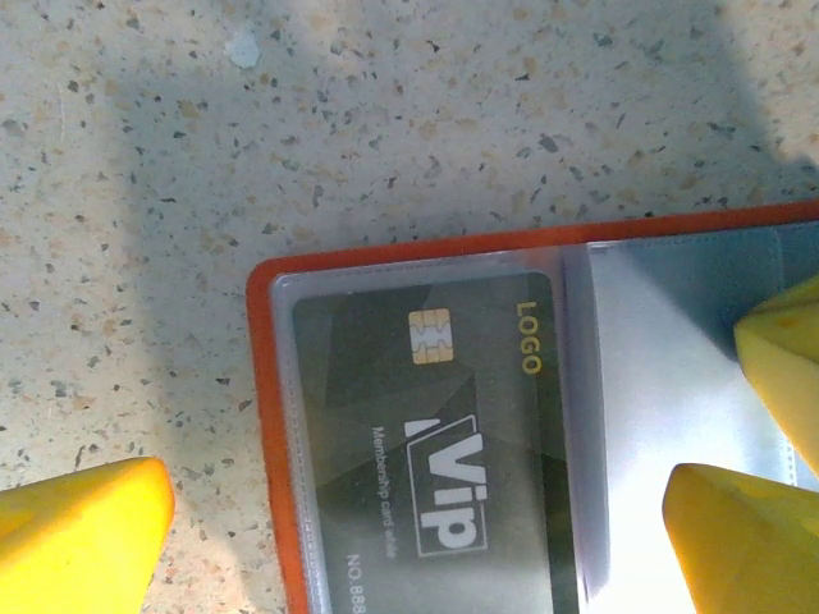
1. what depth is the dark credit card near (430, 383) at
4.3 inches
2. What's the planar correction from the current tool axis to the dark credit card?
0.1 inches to the right, 0.3 inches up
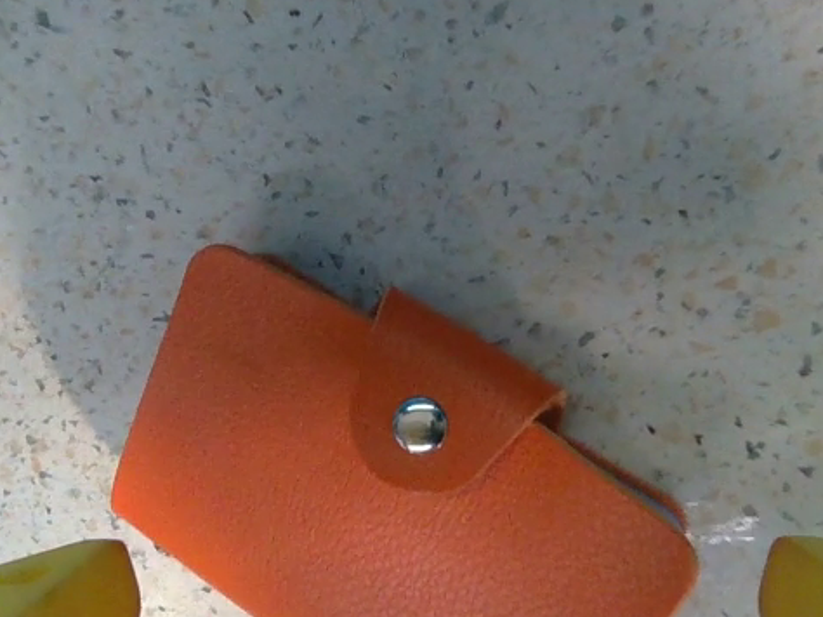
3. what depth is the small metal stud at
4.4 inches
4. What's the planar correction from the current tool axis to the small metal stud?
0.2 inches to the left, 0.3 inches up
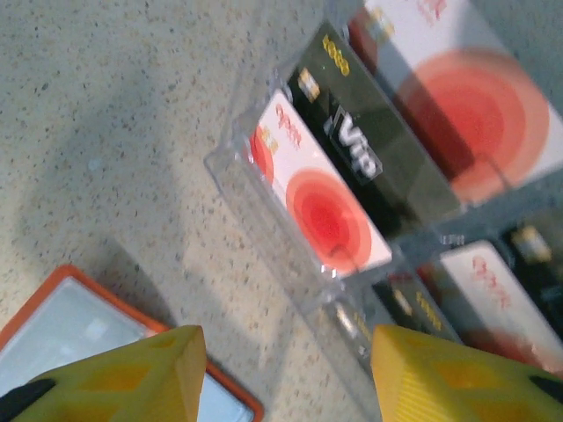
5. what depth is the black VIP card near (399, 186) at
5.2 inches
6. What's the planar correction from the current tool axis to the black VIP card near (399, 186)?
1.7 inches to the right, 0.9 inches up
